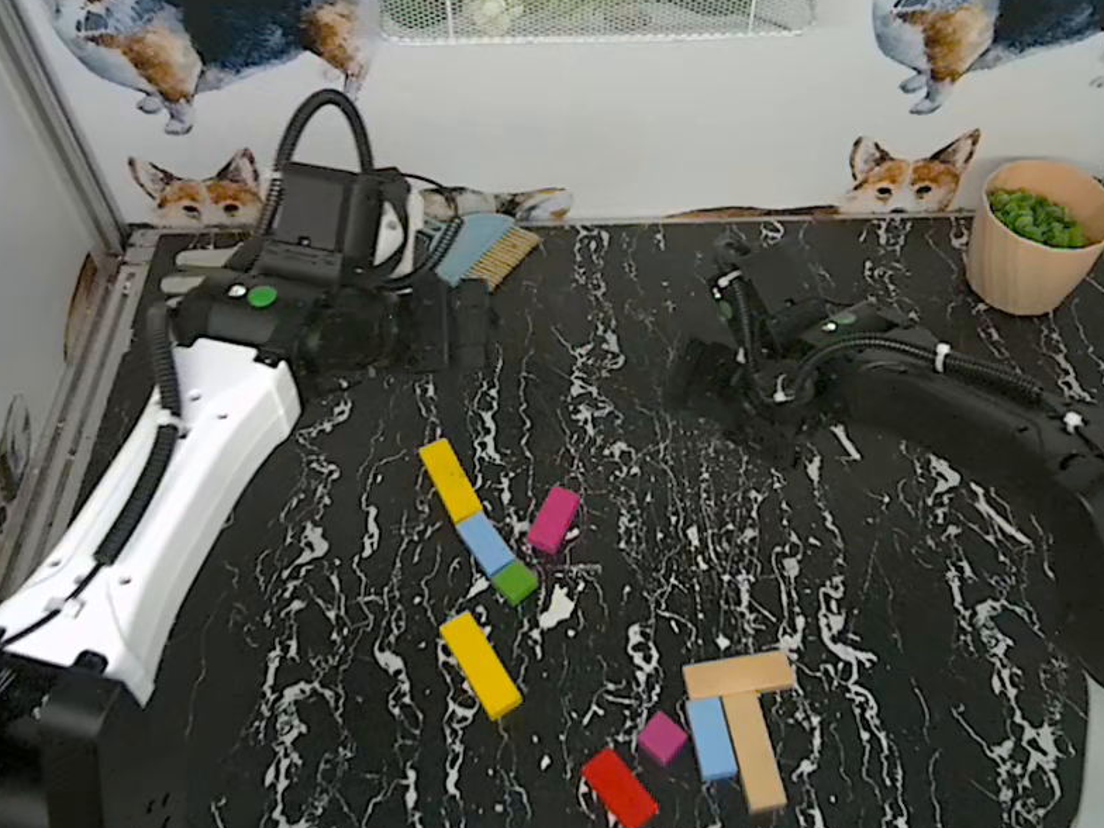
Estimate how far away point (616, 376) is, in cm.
111.1
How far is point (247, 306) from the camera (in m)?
0.571
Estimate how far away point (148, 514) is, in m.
0.481
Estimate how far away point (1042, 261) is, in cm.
107.4
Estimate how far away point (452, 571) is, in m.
0.964
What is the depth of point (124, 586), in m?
0.460
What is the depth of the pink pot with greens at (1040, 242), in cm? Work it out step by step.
Physical size ≈ 17.0 cm
Opposite edges: (1018, 319), (1062, 166)
Size in the image = sqrt((1062 - 1018)^2 + (319 - 166)^2) = 159 px
Focal length ≈ 1050 px
Distance from the camera = focal length * physical size / size in the image = 1050 * 17.0 / 159 = 112.3 cm
